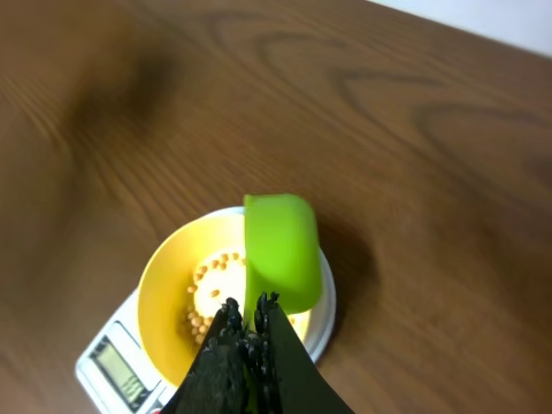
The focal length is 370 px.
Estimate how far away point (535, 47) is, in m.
0.34
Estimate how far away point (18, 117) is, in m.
0.51
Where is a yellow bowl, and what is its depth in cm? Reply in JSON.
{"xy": [213, 234], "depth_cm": 28.0}
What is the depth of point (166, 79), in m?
0.46
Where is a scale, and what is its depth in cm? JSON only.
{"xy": [125, 386], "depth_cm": 30.4}
